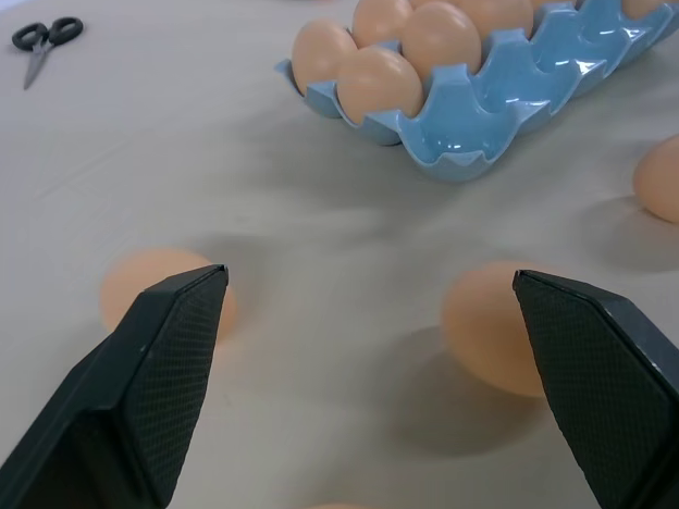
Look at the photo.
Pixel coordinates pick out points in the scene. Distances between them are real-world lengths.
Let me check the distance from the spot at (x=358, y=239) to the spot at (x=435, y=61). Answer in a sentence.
That's roughly 3.9 in.
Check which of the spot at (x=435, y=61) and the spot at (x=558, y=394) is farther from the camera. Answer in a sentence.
The spot at (x=435, y=61) is more distant.
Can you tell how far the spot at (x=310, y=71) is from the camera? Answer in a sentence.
The depth is 8.9 in.
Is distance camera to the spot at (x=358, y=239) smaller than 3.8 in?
no
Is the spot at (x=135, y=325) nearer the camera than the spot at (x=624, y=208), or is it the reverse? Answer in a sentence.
That would be the spot at (x=135, y=325).
